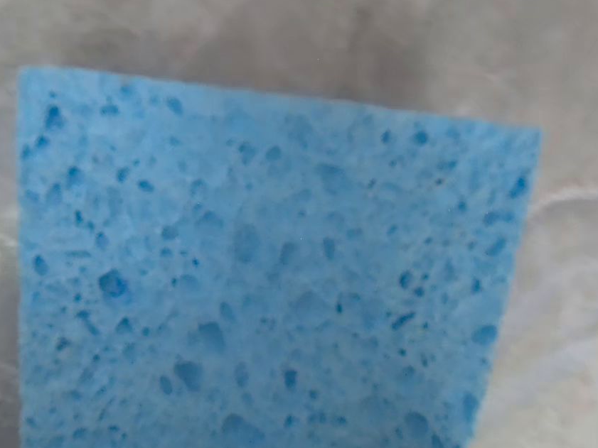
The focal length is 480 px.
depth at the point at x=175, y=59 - 8.1 cm
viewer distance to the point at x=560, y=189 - 11.4 cm
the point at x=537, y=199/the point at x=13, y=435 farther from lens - the point at x=537, y=199
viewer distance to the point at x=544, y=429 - 13.0 cm
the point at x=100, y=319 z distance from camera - 6.6 cm
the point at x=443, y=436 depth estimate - 8.0 cm
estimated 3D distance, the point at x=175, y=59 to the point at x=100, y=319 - 4.3 cm
